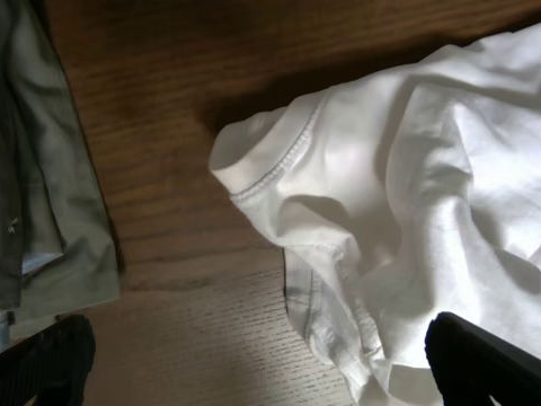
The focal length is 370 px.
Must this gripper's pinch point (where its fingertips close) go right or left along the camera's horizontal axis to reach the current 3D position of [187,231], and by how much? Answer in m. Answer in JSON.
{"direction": "left", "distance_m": 0.047}

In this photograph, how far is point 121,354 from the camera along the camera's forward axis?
8.97 inches

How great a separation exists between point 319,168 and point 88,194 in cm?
12.7

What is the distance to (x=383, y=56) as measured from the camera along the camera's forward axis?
0.692 feet

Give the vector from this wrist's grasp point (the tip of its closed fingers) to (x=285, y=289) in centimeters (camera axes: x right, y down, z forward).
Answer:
(1.2, 2.0, 13.4)

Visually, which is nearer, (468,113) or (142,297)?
(468,113)

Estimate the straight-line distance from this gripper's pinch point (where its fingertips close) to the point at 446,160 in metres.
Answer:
0.125

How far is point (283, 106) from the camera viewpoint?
0.691 ft

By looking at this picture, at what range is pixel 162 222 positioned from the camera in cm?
21.6

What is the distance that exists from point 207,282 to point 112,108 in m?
0.115

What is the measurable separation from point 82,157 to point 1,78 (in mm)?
51

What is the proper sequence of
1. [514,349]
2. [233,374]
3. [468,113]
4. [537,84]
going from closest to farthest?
[514,349] < [468,113] < [537,84] < [233,374]

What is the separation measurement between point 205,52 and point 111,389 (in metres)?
0.216

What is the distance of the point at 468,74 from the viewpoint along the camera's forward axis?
196 millimetres

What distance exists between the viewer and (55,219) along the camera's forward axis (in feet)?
0.637

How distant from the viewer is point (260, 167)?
182 mm

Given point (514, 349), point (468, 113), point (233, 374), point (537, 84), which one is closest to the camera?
point (514, 349)

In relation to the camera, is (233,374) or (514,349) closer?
(514,349)

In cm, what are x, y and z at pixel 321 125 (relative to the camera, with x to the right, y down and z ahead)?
(2.6, -3.9, 18.5)

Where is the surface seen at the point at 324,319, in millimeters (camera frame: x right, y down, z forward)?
(31, 68, 214)

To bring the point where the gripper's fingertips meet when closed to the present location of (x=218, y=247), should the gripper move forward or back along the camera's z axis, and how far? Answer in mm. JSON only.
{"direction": "forward", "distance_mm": 126}

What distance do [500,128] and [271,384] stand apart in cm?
20.2

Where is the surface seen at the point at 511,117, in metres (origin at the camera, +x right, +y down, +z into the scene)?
(0.120, -0.042, 0.183)

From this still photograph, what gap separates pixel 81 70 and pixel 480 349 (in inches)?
8.54

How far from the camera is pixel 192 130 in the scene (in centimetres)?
20.8

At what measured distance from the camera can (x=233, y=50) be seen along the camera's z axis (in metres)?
0.203

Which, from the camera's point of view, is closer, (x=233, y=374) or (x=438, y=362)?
(x=438, y=362)
